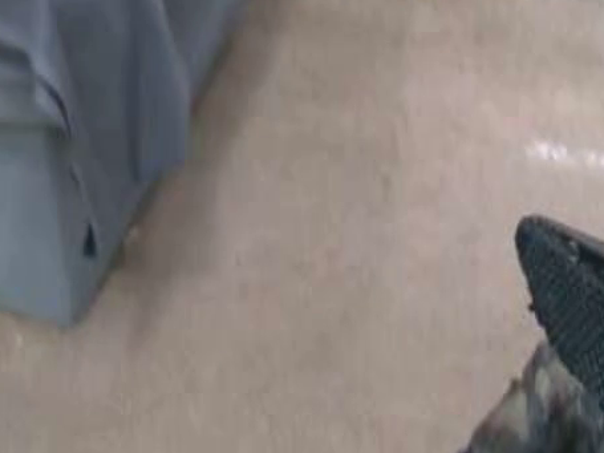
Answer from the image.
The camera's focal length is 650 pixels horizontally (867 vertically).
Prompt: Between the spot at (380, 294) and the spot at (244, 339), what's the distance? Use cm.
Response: 14.2 centimetres

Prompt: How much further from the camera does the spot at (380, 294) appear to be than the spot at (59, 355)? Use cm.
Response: 9.2 centimetres

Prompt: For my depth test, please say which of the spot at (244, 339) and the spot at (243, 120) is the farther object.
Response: the spot at (243, 120)

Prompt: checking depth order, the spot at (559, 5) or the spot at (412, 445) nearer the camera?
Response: the spot at (412, 445)

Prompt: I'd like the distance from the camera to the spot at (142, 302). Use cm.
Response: 61.8 centimetres

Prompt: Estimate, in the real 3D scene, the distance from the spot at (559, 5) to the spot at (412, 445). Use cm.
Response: 75.3 centimetres

